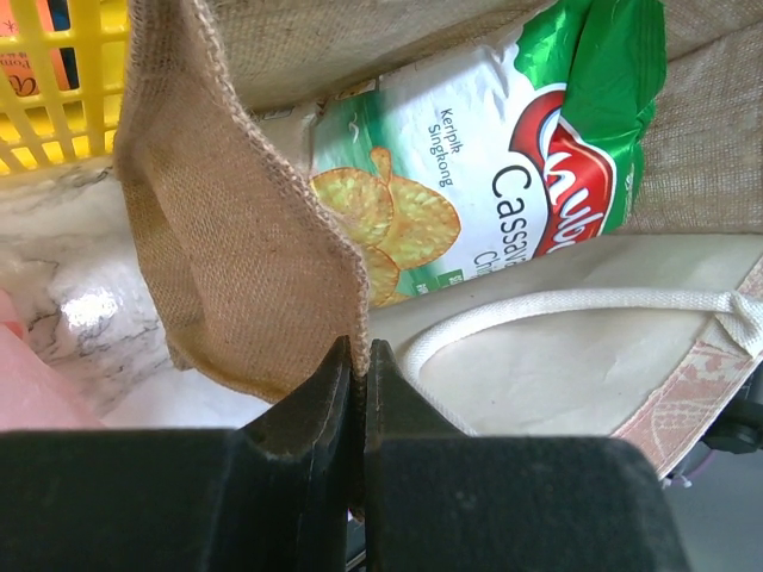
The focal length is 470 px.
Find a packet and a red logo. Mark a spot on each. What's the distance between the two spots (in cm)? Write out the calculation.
Packet: at (489, 155), depth ≈ 22.1 cm
Red logo: at (578, 172), depth ≈ 23.7 cm
Gap in the image plane ≈ 5.0 cm
Depth gap = 23.7 − 22.1 = 1.6 cm
Distance = √(gap in the image plane² + depth gap²) = √(5.0² + 1.6²) = 5.2 cm
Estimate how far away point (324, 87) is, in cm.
23.5
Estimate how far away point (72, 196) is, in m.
0.29
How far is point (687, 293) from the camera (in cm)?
24.7
